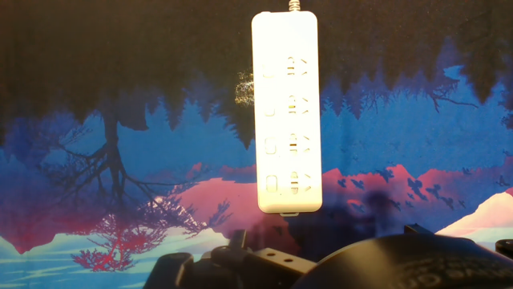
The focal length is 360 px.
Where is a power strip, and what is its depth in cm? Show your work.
Pixel: (285, 50)
Opposite edges: (255, 113), (319, 111)
Apparent size = √((319 - 255)² + (113 - 111)²) = 64 px
Physical size ≈ 7.0 cm
Depth = focal length · physical size / apparent size = 360 · 7.0 / 64 = 39.4 cm
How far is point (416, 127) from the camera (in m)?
0.42
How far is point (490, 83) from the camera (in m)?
0.42
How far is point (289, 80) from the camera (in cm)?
39.8
